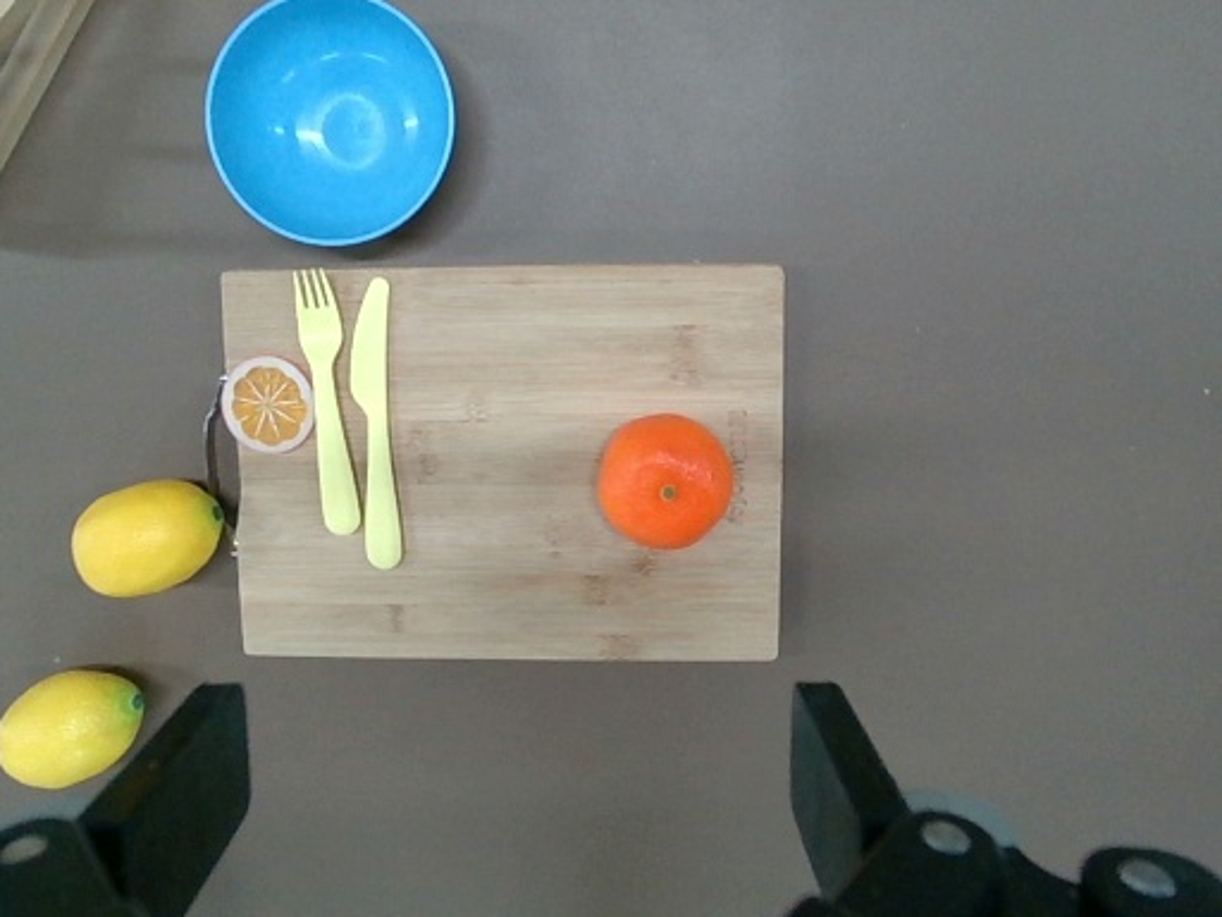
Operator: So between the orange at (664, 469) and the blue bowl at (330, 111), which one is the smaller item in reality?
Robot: The orange.
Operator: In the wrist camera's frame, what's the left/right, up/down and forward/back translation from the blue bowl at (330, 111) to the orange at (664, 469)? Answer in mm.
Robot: 187mm to the right / 199mm down / 36mm back.
